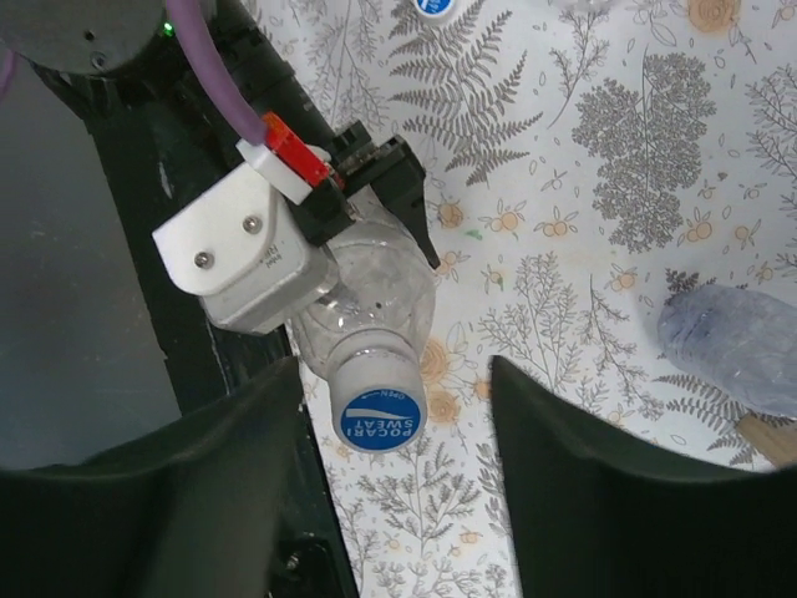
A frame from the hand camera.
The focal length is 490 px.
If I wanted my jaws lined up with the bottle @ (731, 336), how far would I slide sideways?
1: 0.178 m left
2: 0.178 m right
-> 2: 0.178 m right
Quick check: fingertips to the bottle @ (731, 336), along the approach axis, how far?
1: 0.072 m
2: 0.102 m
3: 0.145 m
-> 1: 0.072 m
